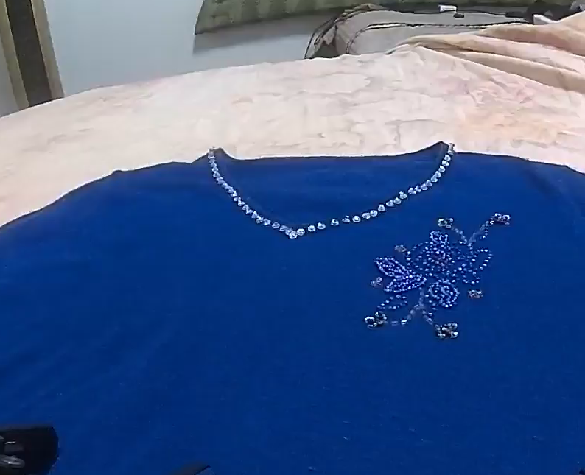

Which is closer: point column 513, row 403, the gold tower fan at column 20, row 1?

It looks like point column 513, row 403 is nearer.

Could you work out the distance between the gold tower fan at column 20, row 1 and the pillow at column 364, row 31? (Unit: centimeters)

83.4 cm

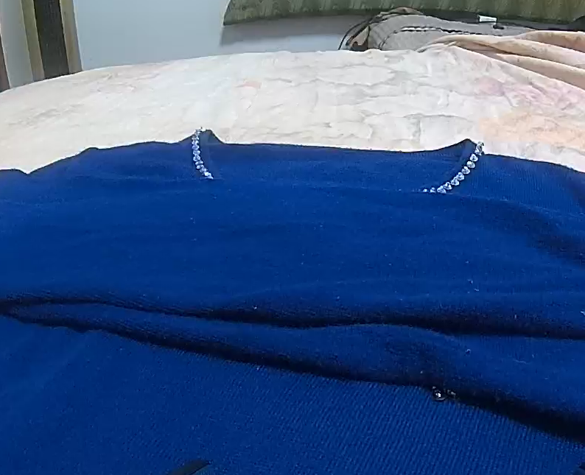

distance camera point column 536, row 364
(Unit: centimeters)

The camera is 15.3 cm from point column 536, row 364.

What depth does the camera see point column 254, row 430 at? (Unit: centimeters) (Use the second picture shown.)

About 15.4 cm.

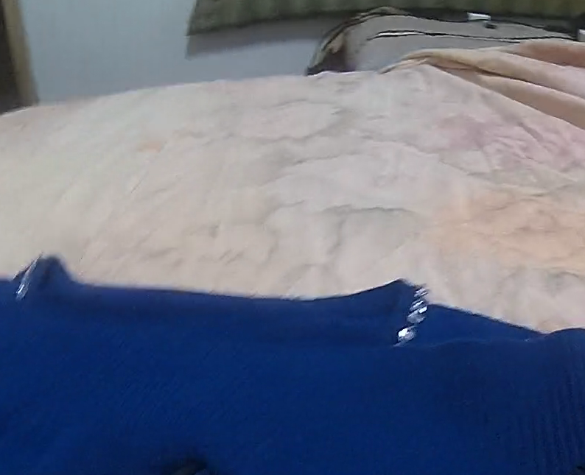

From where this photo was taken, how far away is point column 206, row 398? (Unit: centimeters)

Close to 16.6 cm.

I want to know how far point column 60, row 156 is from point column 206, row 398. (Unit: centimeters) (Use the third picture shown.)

About 36.0 cm apart.

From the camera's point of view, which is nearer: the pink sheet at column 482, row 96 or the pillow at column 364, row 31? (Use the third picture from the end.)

That's the pink sheet.

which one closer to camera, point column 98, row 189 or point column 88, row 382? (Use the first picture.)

Point column 88, row 382.

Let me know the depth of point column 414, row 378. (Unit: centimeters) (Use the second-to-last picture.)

Maybe 16.1 cm.

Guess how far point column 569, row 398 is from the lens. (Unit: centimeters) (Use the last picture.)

About 14.3 cm.

